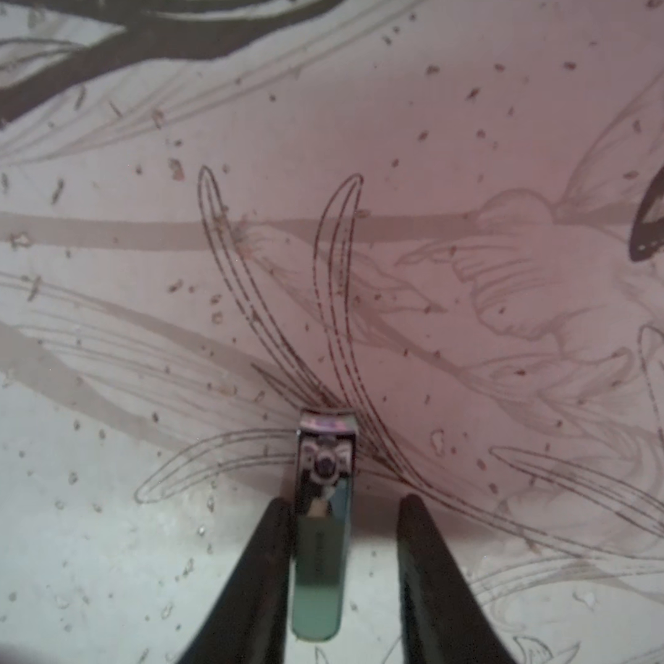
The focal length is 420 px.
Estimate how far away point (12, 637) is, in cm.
10.2
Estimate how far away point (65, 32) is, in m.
0.08
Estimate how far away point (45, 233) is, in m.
0.09
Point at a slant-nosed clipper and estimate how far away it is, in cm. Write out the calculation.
Pixel: (327, 433)
Edges: (296, 524), (350, 527)
Size in pixels = sqrt((350 - 296)^2 + (527 - 524)^2) = 54 px
Physical size: about 1.2 cm
Distance = focal length * physical size / size in pixels = 420 * 1.2 / 54 = 9.3 cm
